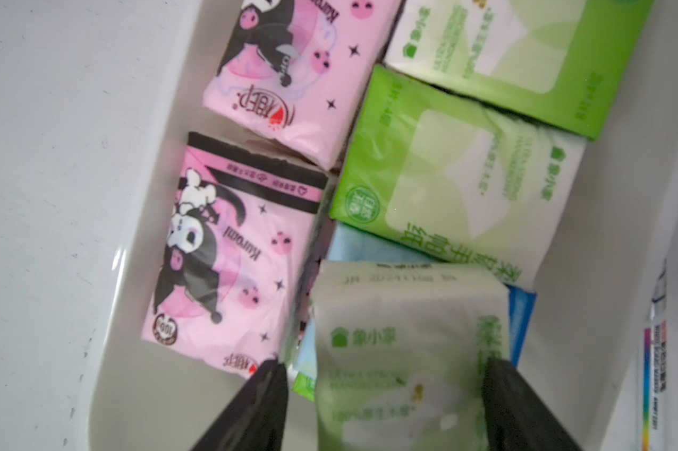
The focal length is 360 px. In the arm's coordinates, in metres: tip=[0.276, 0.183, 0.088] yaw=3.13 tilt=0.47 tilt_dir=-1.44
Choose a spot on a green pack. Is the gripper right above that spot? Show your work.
Green pack: at (406, 335)
Going straight down, the gripper lands at: (376, 381)
Offset right in the image: about 0.008 m
Offset up in the image: about 0.016 m
Image right, in the arm's axes = (cos(yaw), sin(yaw)) = (cos(3.13), sin(3.13)) = (-1.000, 0.012)
Image up, in the arm's axes = (-sin(yaw), cos(yaw)) = (-0.012, -1.000)
Move = offset right * image right + offset up * image up = 0.008 * (-1.000, 0.012) + 0.016 * (-0.012, -1.000) = (-0.008, -0.016) m
New position = tip + move = (0.276, 0.183) + (-0.008, -0.016) = (0.268, 0.167) m
Length of the move = sqrt((-0.008)^2 + (-0.016)^2) = 0.018 m
Lined up (within 0.02 m)? 0.018 < 0.02, so yes
